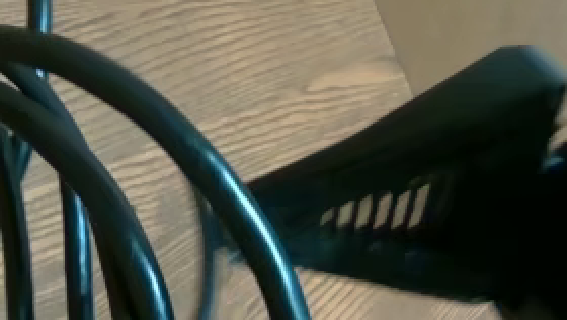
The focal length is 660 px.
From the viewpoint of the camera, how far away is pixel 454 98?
0.501 ft

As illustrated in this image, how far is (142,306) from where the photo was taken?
0.283 feet

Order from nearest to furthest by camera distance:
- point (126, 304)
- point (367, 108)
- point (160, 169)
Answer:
1. point (126, 304)
2. point (160, 169)
3. point (367, 108)

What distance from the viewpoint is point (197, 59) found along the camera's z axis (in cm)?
63.6

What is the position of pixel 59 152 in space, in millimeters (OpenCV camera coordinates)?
(-32, -1, 91)

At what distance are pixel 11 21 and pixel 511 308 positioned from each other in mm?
422

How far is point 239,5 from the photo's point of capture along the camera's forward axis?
0.717 metres

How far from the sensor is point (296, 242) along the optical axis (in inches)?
6.12

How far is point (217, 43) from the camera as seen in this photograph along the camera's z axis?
66.6 centimetres

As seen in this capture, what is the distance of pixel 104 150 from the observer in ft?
1.688

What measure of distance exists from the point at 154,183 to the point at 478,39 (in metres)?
0.561

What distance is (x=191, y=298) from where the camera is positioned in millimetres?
546

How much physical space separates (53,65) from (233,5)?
631mm

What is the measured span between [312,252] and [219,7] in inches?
22.19

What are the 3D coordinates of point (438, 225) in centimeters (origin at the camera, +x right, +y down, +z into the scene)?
(3.5, 1.5, 16.4)

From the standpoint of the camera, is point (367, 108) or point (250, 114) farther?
point (367, 108)

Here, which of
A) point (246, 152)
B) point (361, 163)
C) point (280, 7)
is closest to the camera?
point (361, 163)

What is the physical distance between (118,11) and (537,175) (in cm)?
47.5

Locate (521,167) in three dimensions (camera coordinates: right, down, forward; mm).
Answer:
(52, 2, 158)

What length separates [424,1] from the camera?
3.131 feet

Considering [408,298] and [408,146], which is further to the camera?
[408,298]

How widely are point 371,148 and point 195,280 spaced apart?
432 millimetres

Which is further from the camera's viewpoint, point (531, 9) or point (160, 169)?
point (531, 9)
